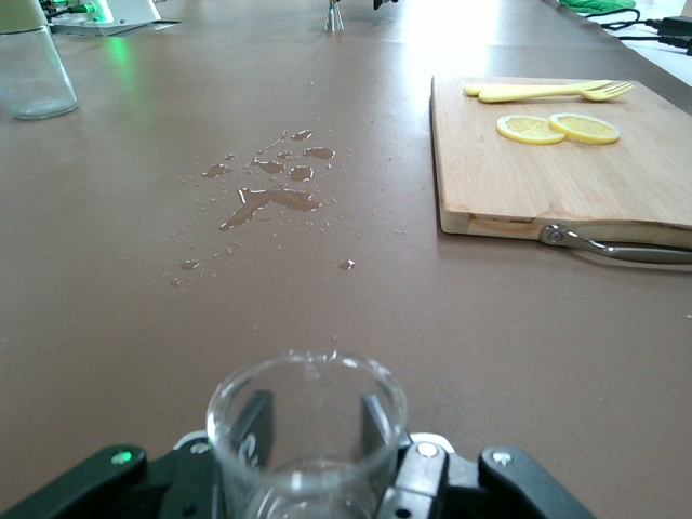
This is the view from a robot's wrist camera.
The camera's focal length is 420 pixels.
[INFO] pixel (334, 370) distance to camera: 16.8 cm.
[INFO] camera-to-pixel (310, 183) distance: 32.9 cm.
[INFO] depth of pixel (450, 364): 18.8 cm.
